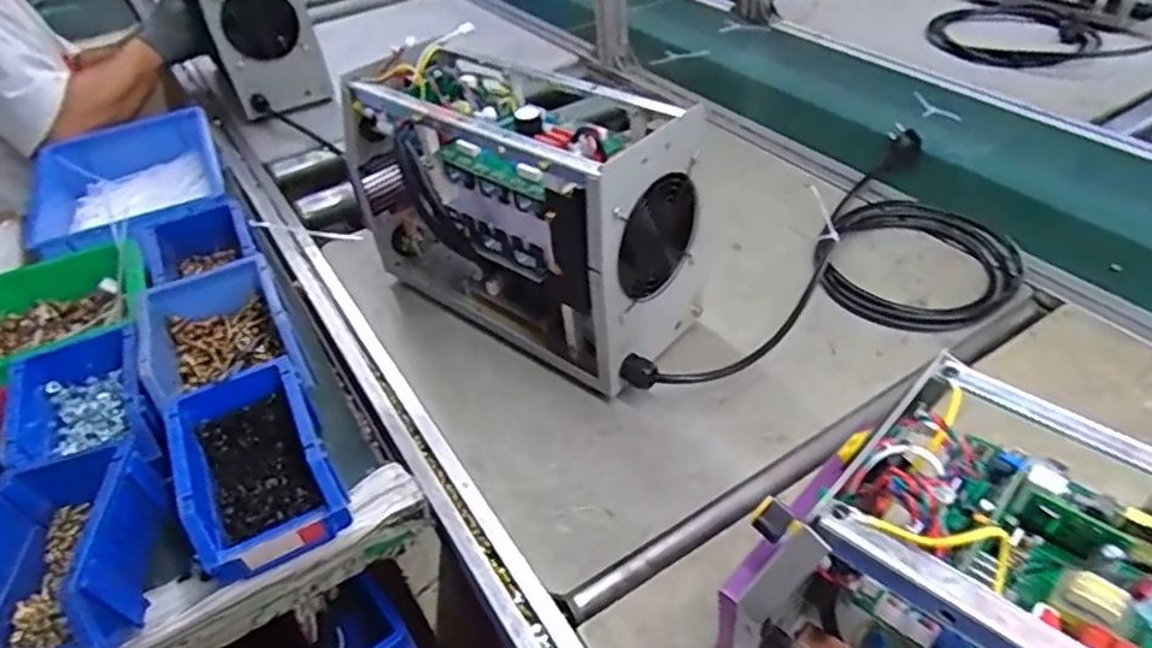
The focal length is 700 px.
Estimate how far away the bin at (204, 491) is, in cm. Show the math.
Opposite edges: (211, 386), (287, 561)
Real size: about 14.8 cm
Apparent size = sqrt((287 - 211)^2 + (561 - 386)^2) = 191 px
Depth = focal length * real size / apparent size = 700 * 14.8 / 191 = 54.2 cm
